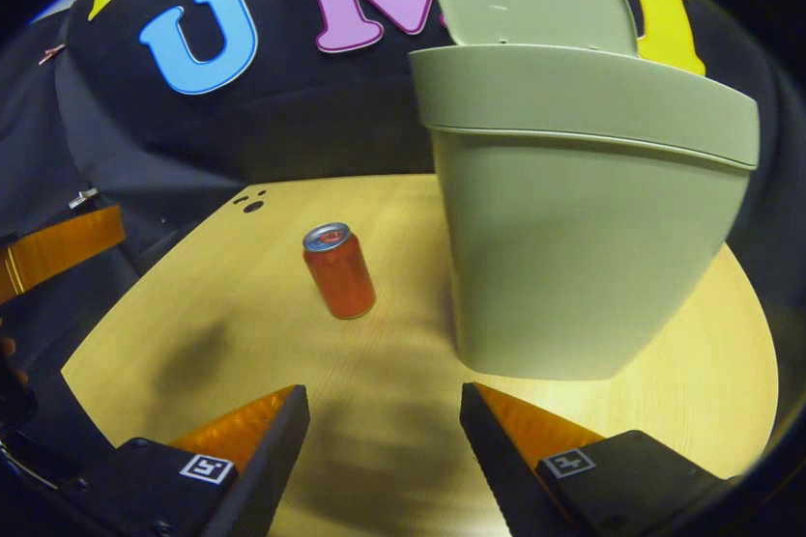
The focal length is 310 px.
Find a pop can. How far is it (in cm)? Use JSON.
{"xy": [338, 271], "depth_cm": 31.6}
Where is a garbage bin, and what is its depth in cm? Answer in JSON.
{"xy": [582, 233], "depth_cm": 13.3}
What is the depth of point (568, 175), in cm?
11.6
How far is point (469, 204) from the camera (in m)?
0.153
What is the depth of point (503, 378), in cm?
25.7
